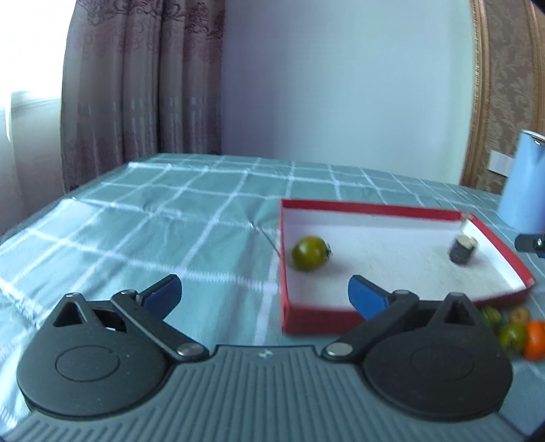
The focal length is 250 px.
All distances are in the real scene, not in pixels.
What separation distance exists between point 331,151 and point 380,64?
0.486m

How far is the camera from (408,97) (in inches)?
35.21

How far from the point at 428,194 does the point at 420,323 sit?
20.64 inches

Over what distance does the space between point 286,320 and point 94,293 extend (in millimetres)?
173

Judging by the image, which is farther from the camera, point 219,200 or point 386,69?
point 386,69

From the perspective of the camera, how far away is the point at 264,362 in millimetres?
56

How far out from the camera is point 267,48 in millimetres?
1038

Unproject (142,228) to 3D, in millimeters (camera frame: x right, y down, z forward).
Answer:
(-155, 16, 296)

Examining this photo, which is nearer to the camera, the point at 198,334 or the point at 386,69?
the point at 198,334

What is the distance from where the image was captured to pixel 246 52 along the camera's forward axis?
1.081m

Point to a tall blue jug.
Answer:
(525, 180)

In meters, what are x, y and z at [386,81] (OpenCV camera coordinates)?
(0.528, -0.591, 0.907)

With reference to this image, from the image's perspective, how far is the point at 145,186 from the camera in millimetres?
429

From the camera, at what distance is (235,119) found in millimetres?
1250

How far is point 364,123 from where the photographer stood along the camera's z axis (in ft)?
3.358

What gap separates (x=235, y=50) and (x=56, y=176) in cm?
101.7

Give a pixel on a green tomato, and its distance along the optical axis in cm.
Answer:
(309, 253), 23.1 cm

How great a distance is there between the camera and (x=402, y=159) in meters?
1.009

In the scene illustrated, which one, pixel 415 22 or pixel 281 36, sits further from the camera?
pixel 281 36
